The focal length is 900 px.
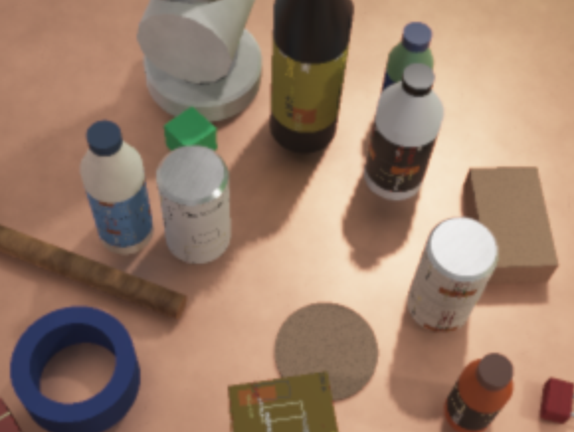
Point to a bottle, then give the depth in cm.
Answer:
[311, 38], 83.2 cm

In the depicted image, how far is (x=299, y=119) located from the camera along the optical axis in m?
0.941

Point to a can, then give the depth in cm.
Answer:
[194,203], 81.6 cm

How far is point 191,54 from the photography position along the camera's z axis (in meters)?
0.924

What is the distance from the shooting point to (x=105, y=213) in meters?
0.852

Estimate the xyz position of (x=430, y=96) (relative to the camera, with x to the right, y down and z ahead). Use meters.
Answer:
(0.136, -0.114, 0.856)

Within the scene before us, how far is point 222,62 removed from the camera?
92.1cm

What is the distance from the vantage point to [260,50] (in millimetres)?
1023

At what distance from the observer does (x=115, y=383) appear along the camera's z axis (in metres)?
0.803

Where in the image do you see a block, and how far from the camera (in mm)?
[191, 131], 953 mm

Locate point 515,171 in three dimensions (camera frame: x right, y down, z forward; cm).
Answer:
(24.1, -4.7, 94.5)

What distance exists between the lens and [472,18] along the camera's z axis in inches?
43.40

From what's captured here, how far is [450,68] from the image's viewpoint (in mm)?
1062
